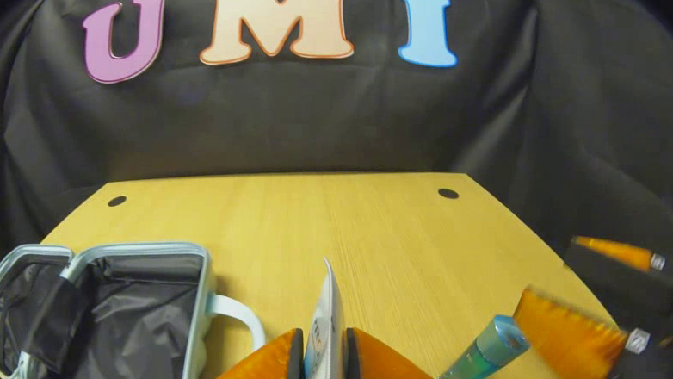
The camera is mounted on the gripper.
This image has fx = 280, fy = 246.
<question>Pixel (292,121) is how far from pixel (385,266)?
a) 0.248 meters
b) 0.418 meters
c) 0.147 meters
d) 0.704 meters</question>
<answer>b</answer>
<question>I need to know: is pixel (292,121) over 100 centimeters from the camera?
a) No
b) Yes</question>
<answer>a</answer>
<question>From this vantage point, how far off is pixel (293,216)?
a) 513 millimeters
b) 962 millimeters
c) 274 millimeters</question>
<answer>a</answer>
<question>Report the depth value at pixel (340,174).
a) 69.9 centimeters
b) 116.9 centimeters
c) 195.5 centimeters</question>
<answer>a</answer>
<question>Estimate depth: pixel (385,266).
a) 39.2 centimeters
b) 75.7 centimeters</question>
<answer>a</answer>
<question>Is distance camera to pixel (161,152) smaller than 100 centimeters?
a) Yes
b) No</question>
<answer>a</answer>
